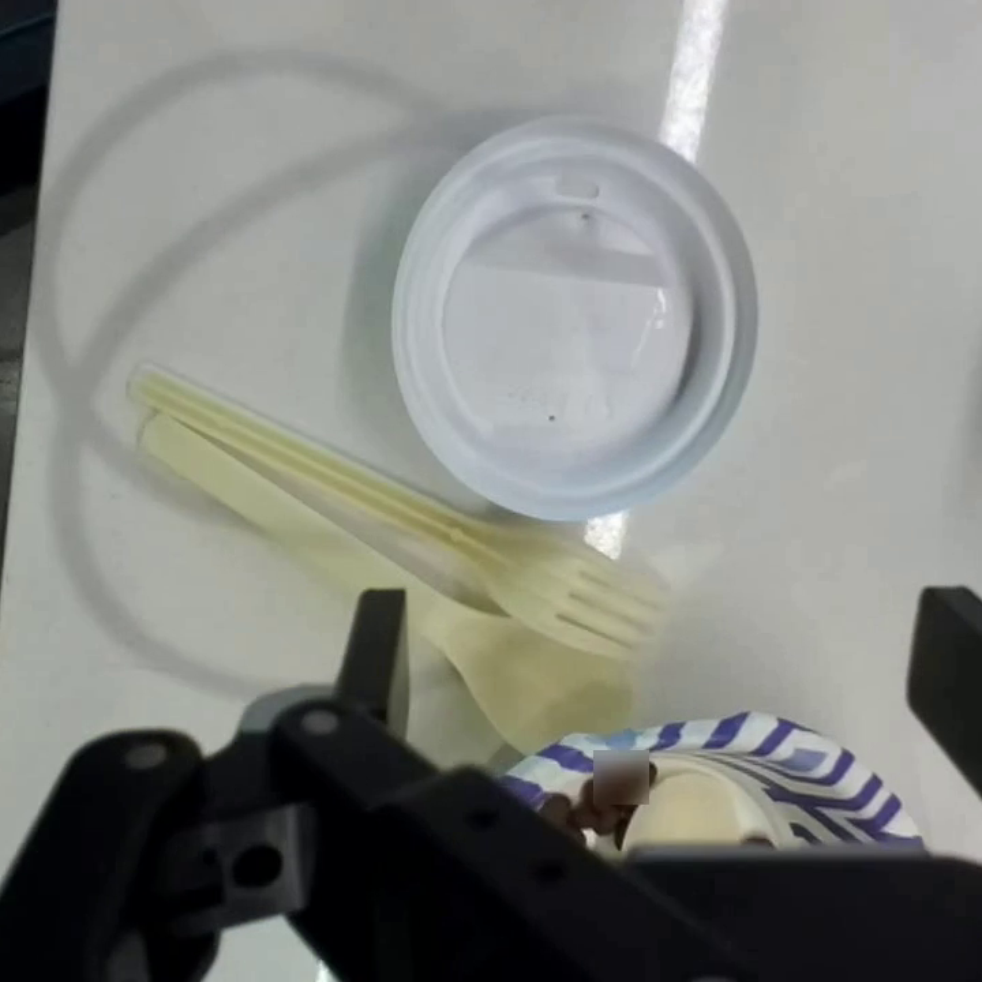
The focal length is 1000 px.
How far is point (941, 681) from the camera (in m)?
0.153
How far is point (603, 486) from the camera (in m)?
0.266
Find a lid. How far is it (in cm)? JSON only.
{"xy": [574, 277], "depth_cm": 25.8}
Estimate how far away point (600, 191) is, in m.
0.254
